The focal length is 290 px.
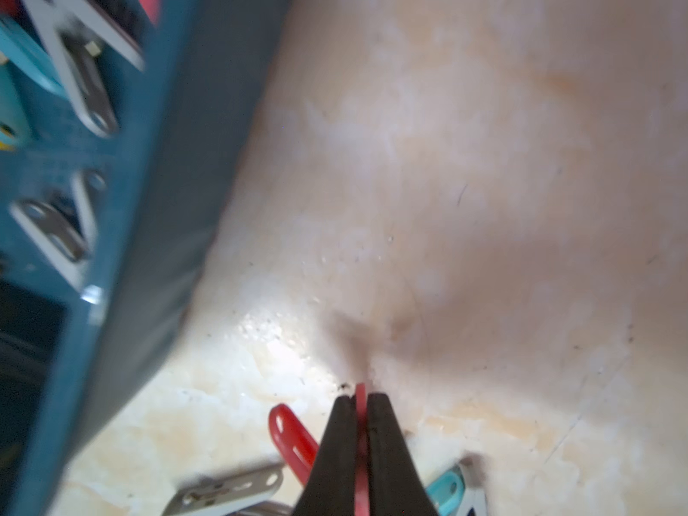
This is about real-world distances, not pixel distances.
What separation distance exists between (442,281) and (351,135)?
0.215ft

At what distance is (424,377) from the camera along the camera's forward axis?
0.412 feet

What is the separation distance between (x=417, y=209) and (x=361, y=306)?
44mm

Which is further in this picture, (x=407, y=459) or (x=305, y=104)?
(x=305, y=104)

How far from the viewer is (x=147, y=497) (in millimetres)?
142

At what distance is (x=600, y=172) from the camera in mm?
109

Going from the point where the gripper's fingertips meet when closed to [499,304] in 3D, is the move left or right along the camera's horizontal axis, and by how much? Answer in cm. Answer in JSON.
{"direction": "right", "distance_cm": 5.6}

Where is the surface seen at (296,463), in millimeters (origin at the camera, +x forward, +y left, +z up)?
(107, 17, -70)

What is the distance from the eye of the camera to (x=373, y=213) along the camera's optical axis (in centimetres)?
11.5

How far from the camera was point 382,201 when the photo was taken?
0.114 metres

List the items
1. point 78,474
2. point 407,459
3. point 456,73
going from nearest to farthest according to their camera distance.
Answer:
point 407,459 → point 456,73 → point 78,474

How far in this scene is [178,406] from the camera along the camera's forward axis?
13.4 cm

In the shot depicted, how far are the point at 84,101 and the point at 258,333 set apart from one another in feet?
0.324

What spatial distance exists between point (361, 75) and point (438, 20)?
0.108 ft

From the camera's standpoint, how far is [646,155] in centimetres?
10.7

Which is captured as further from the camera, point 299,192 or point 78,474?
point 78,474

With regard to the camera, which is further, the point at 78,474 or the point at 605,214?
the point at 78,474

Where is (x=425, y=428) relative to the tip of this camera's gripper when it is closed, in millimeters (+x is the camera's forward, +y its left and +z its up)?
(35, -28, -21)

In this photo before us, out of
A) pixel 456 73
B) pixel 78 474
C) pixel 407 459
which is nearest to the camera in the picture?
pixel 407 459

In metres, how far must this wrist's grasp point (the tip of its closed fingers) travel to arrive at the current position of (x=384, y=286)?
0.048

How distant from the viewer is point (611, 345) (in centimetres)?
11.9

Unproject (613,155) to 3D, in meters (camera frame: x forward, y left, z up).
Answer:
(0.107, -0.105, 0.037)

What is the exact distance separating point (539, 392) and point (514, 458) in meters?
0.032

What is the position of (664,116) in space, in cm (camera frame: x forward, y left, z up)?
(10.4, -12.2, 5.0)

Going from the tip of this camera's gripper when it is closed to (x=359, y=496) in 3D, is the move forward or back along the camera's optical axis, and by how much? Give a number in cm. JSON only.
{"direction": "back", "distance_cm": 2.2}

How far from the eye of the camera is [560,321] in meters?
0.118

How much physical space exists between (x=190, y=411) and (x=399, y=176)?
0.436 ft
